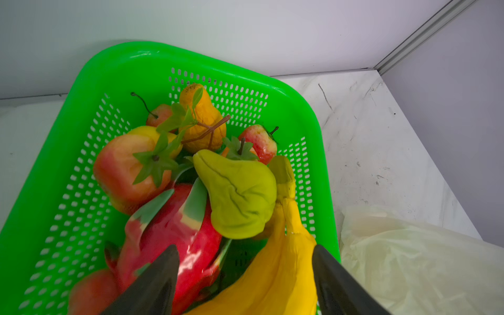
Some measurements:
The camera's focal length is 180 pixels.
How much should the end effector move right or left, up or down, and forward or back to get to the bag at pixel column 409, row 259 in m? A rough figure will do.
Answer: 0.16 m right, 0.08 m down and 0.05 m forward
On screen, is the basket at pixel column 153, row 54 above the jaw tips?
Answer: yes
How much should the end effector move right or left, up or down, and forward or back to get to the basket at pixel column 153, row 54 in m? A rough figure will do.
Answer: 0.10 m left, 0.09 m up and 0.16 m forward
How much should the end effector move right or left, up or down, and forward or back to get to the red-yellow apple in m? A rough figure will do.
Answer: 0.10 m left, 0.02 m up and 0.06 m forward
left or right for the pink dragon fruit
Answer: left
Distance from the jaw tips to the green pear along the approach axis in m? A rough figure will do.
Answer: 0.05 m
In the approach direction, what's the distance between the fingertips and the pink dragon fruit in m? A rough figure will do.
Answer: 0.04 m
